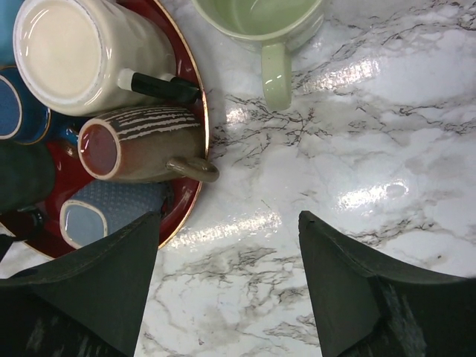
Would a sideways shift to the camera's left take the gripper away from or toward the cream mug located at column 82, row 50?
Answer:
Toward.
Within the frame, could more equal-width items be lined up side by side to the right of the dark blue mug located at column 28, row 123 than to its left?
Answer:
Yes.
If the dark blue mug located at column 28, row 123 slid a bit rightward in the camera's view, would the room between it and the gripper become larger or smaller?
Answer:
Smaller.
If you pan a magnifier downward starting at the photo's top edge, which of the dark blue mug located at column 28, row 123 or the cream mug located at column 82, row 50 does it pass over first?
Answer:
The cream mug.
